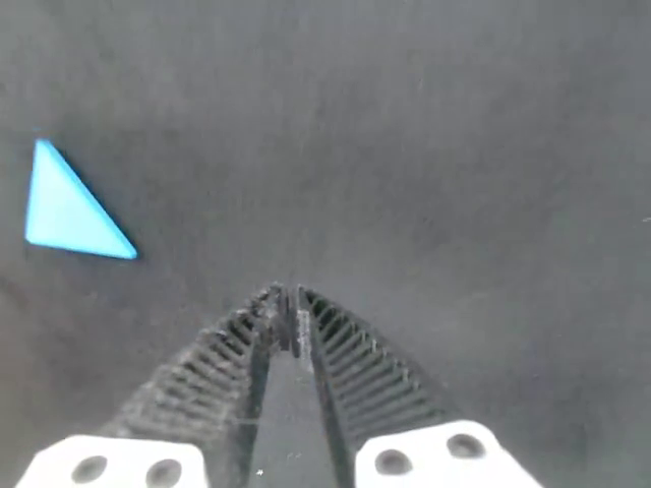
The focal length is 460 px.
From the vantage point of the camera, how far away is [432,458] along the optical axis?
74 millimetres

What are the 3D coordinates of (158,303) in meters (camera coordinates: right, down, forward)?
(-0.065, 0.022, 0.168)

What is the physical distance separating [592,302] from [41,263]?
20.8 centimetres

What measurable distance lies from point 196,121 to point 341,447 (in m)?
0.121

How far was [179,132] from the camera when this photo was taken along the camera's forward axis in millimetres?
160

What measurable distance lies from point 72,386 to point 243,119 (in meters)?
0.117

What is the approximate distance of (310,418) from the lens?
0.179 metres

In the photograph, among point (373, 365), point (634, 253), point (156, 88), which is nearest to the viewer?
point (373, 365)

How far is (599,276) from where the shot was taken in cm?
18.1

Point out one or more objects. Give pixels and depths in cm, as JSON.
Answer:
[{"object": "blue triangle", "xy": [66, 208], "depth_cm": 15.1}]

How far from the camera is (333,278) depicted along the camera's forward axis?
0.566 feet

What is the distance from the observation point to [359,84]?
163mm

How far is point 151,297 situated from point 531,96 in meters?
0.157

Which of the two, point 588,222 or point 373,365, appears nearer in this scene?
point 373,365

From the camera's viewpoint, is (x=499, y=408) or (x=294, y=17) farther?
(x=499, y=408)

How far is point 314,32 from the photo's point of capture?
159 mm

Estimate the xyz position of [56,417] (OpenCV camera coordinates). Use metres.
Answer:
(-0.104, 0.065, 0.171)

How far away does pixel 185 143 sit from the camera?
0.161 meters
